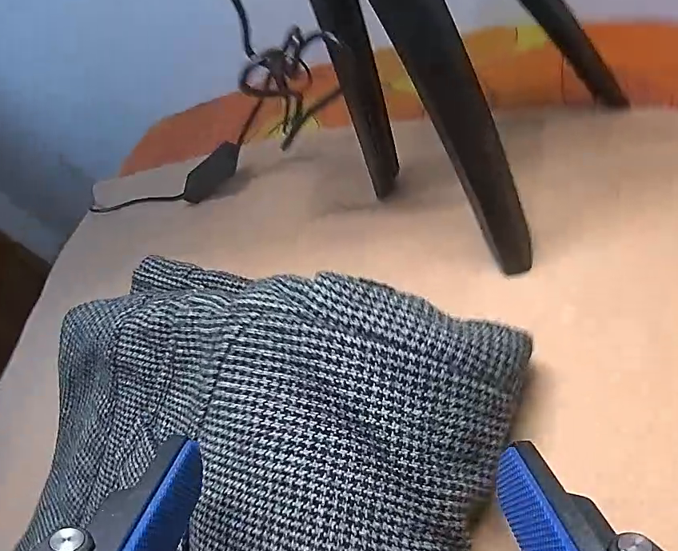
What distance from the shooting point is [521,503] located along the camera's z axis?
91mm

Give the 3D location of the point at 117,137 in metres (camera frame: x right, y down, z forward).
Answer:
(-0.306, -0.195, 0.620)

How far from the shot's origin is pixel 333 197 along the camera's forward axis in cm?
23.9

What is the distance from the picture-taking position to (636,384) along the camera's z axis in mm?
119

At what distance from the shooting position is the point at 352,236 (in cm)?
21.6

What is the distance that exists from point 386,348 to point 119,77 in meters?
0.498

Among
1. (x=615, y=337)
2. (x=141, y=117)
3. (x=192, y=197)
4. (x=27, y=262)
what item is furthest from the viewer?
(x=27, y=262)

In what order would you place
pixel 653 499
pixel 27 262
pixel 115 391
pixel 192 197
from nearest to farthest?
pixel 653 499 → pixel 115 391 → pixel 192 197 → pixel 27 262

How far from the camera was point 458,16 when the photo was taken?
25.4cm

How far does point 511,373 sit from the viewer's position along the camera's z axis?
0.117 metres

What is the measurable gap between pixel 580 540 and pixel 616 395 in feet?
0.215

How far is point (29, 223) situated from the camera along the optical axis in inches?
56.03

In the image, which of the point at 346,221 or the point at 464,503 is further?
the point at 346,221

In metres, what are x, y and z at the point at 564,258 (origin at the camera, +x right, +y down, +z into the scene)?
(0.075, -0.006, 0.153)

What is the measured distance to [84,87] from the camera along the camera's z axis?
52.4 centimetres

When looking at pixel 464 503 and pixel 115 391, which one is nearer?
pixel 464 503

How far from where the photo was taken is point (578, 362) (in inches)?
5.22

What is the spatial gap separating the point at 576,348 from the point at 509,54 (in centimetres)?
16.4

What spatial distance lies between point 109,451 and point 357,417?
0.121 m

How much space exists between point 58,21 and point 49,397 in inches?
14.99

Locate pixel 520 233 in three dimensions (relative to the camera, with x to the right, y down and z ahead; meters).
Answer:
(0.058, -0.014, 0.152)

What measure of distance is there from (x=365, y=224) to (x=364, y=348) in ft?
0.351

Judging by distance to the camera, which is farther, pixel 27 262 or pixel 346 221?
pixel 27 262
